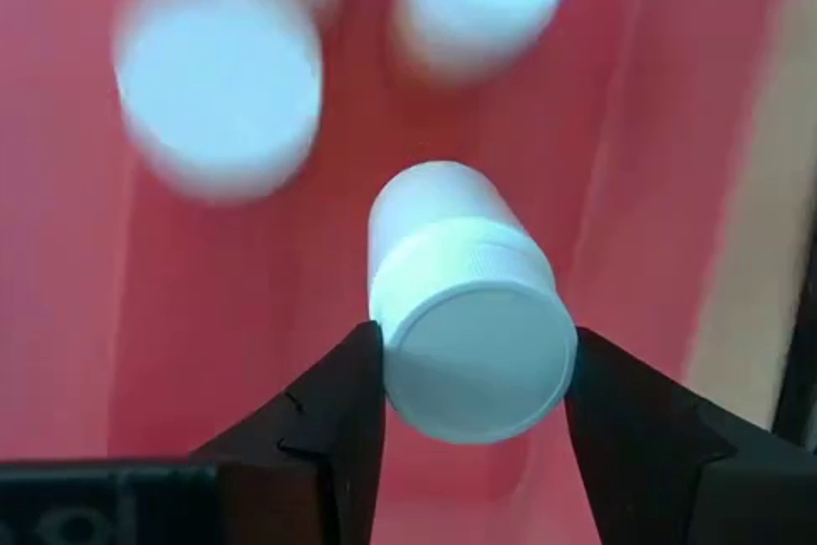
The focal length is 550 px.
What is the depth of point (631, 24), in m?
0.213
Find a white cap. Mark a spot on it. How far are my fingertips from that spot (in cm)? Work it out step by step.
Where the fingertips would meet: pixel (483, 356), depth ≈ 11.0 cm
White cap: pixel (218, 54), depth ≈ 12.8 cm
Ahead = object depth - fingertip depth = 12.8 - 11.0 = 1.8 cm
Right of the fingertips ≈ -6.1 cm
Down from the fingertips ≈ -6.8 cm
Straight-line distance = √(ahead² + right² + down²) = √(1.8² + (-6.1)² + (-6.8)²) = 9.3 cm
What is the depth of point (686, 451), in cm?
6.4
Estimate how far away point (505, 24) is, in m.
0.135
